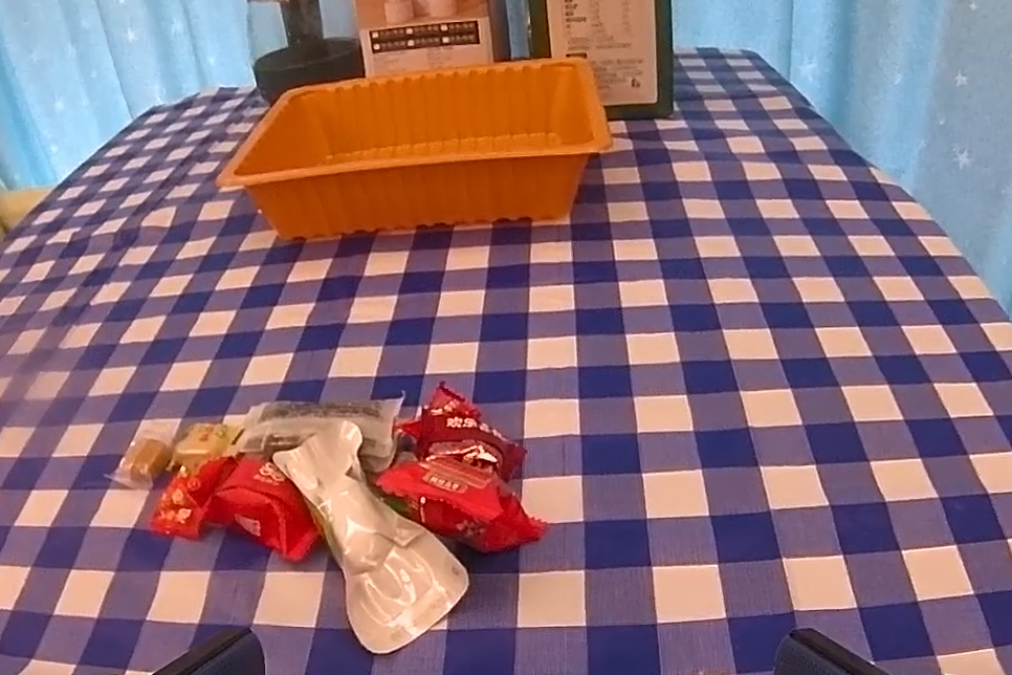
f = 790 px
Was the camera aimed too far right to have the orange tray seen at x=326, y=177 centred?
Yes.
To slide the orange tray seen at x=326, y=177 away from the centre of the photo, which side of it should I push, right or left?
Right.
